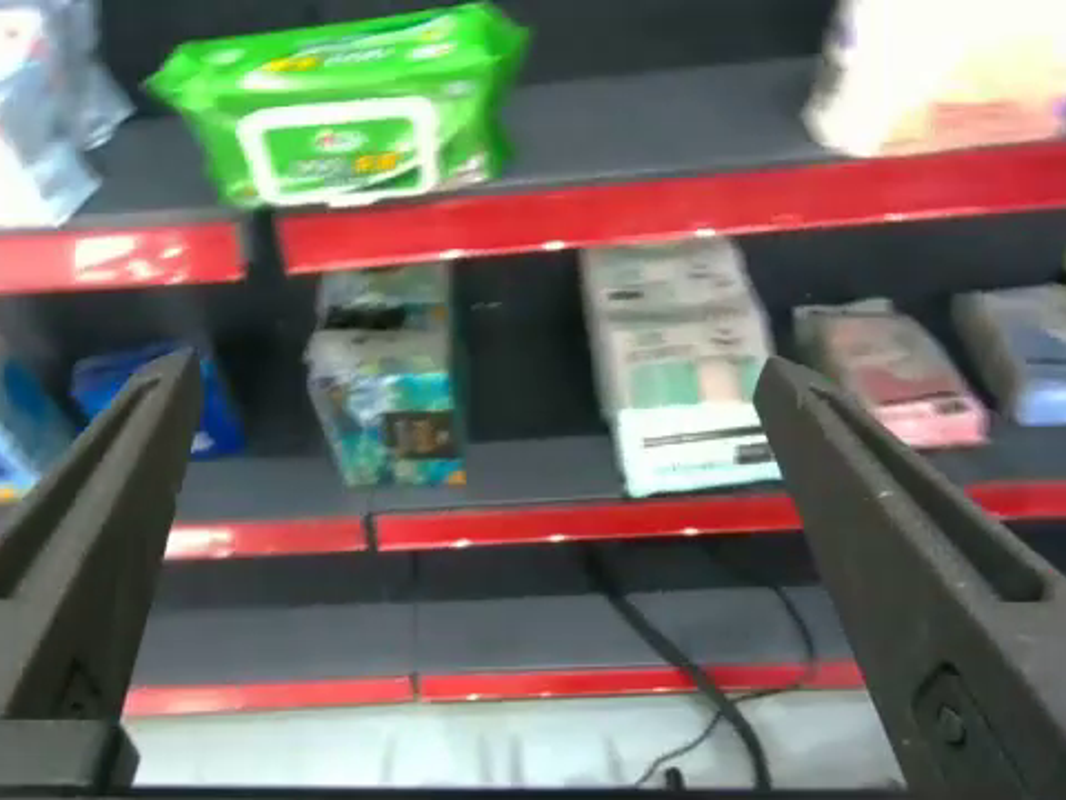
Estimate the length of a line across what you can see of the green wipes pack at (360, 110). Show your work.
True size ≈ 19.1 cm
Edge pixels: (194, 133), (507, 90)
Size in pixels = √((507 - 194)² + (133 - 90)²) = 316 px
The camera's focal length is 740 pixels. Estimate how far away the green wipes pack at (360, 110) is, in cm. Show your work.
Distance = focal length × true size / size in pixels = 740 × 19.1 / 316 = 44.7 cm
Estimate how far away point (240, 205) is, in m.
0.500
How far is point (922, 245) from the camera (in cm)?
88.3
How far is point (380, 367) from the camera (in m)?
0.677
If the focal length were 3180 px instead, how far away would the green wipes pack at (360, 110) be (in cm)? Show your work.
Distance = focal length × true size / size in pixels = 3180 × 19.1 / 316 = 192.2 cm
